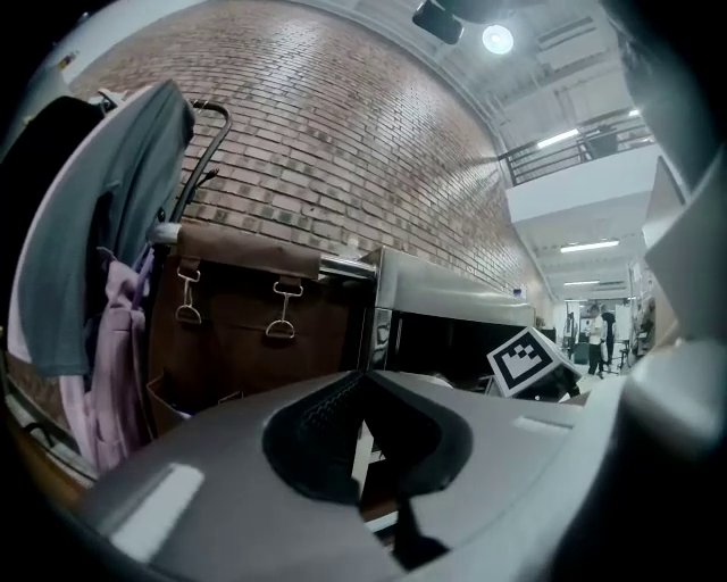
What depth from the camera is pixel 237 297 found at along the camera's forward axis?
0.156 metres

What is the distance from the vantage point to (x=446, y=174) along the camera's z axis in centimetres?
115.8

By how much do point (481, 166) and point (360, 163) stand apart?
1.956 meters

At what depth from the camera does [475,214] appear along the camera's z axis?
134.0 centimetres

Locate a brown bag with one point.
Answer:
[251,342]

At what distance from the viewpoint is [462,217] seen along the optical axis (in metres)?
1.204

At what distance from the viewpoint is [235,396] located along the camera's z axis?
0.483 feet

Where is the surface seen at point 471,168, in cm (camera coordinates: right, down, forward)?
(118.0, -131.0, 146.3)

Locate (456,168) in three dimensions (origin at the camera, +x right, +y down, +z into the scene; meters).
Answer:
(0.838, -1.090, 1.261)

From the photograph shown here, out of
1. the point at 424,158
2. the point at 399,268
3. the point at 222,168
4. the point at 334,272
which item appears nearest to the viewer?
the point at 334,272

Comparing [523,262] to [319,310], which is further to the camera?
[523,262]

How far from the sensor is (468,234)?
1.224 m

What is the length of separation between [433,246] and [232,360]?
3.460ft

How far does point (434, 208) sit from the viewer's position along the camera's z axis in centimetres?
101.7

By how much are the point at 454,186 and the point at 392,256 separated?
1.453 metres

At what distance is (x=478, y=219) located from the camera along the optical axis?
1.364 m

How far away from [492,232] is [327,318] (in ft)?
6.671

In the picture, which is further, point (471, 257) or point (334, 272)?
point (471, 257)
